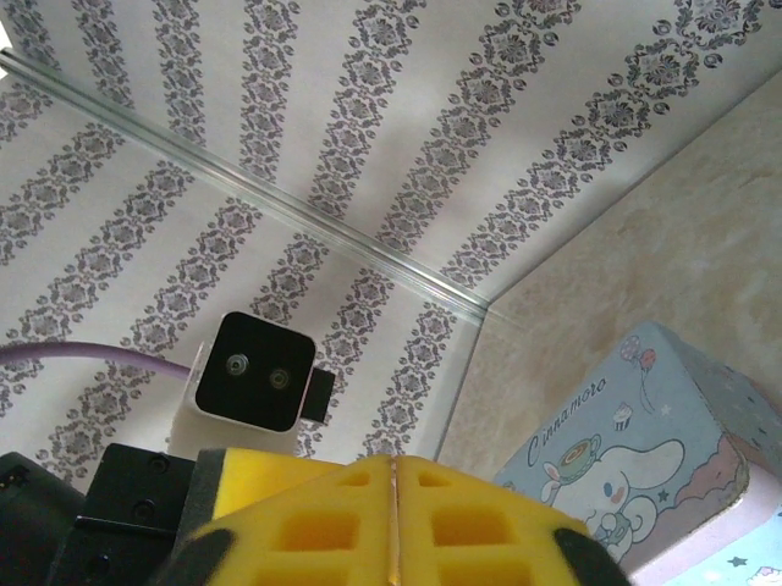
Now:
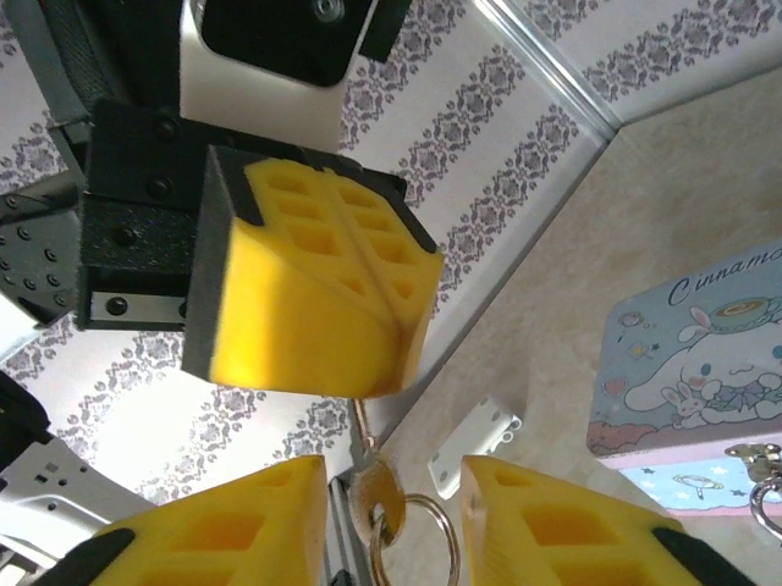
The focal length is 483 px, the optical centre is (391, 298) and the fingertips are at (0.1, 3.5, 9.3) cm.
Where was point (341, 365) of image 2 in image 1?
out of view
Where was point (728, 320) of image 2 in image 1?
[570, 468]
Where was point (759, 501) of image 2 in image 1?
out of view
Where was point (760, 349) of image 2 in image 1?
[595, 491]
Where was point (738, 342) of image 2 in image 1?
[580, 488]
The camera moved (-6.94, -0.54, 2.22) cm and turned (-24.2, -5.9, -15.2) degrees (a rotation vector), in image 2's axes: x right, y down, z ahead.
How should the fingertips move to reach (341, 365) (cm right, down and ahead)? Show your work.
Match in image 1: out of view, so can't triangulate
Estimated depth ≈ 9.1 cm
Right of the camera = (x - centre x) × depth / focal length = (341 - 391) × 9.1 / 483 = -0.9 cm
Down from the camera = (y - centre y) × depth / focal length = (365 - 298) × 9.1 / 483 = 1.3 cm
Offset = (right, down, depth) - fingertips = (-0.9, 1.3, 9.1) - (0.1, 3.5, 9.3) = (-1.0, -2.2, -0.2) cm
Between the fingers? no
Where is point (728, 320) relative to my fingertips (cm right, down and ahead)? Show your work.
Match in image 1: (570, 468)
Lens distortion: small
With the camera's turn undone = (570, 468) rotated by (24.2, 5.9, 15.2) degrees = (590, 307)
Disparity in x = 590 - 728 = -138 px
Pixels from centre = 590 - 391 = 199 px
Depth = (focal length × move right - pixels from centre × move ahead) / disparity = (483 × (-6.94) - 199 × 2.22) / (-138) = (-3352.02 - 441.78) / (-138) = -3793.8 / (-138) = 27.5 cm
Right of the camera ≈ 19.5 cm
Down from the camera ≈ 1.3 cm
Offset = (right, down, depth) - fingertips = (19.5, 1.3, 27.5) - (0.1, 3.5, 9.3) = (19.4, -2.2, 18.2) cm
Between the fingers? no
